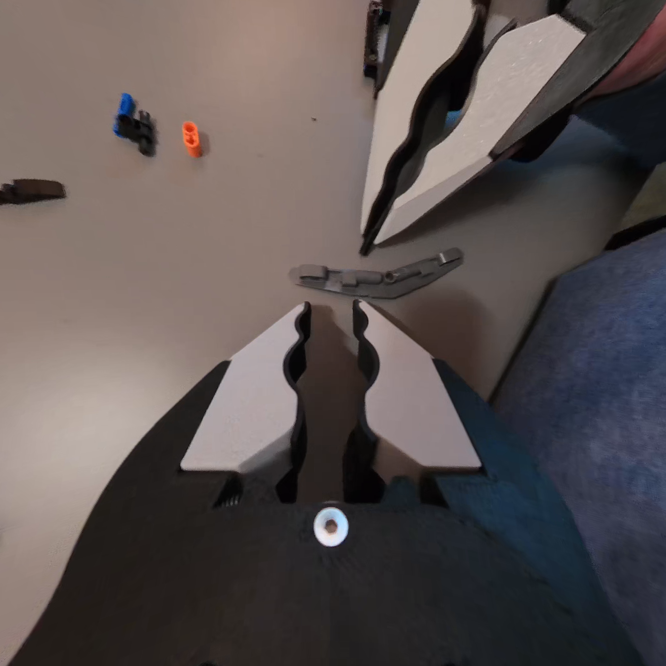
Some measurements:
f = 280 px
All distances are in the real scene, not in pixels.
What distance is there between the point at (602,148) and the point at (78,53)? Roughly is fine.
Approximately 14 in.

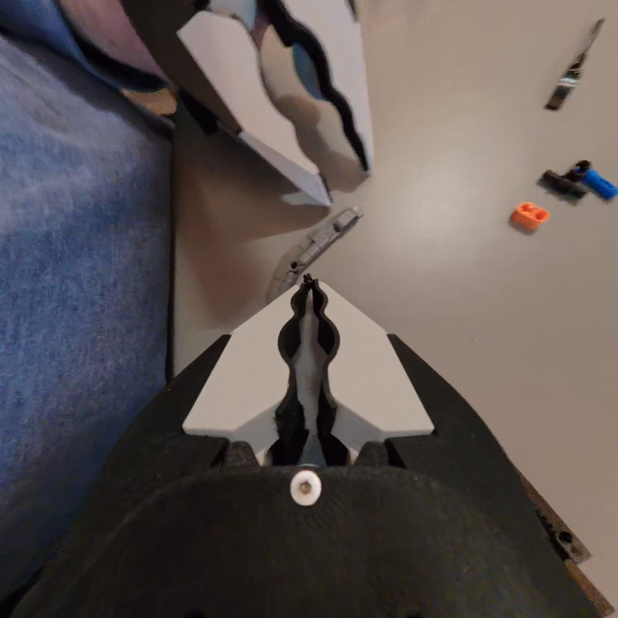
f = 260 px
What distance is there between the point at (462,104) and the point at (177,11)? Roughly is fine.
Approximately 6 in.

